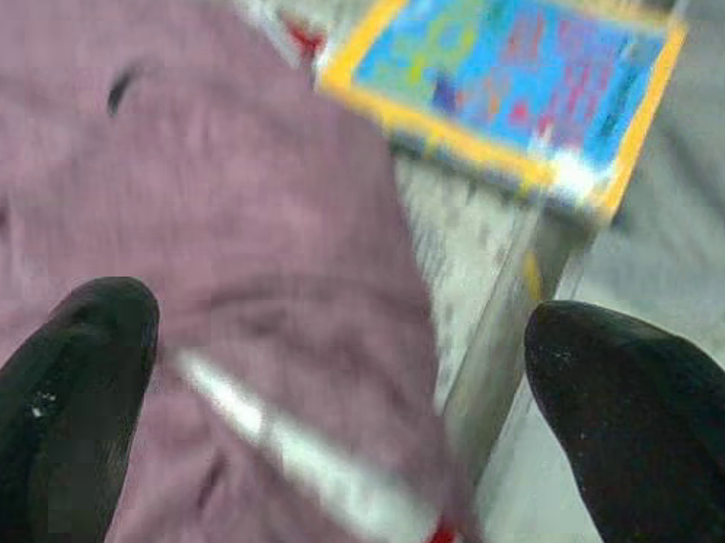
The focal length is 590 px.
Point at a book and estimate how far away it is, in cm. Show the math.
Position in the image: (523, 76)
Opposite edges: (368, 14), (648, 125)
Size in the image = sqrt((648 - 368)^2 + (125 - 14)^2) = 301 px
Physical size ≈ 16.8 cm
Depth = focal length * physical size / size in the image = 590 * 16.8 / 301 = 32.9 cm
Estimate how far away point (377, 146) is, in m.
0.27
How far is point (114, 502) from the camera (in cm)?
8.9
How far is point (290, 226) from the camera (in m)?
0.23
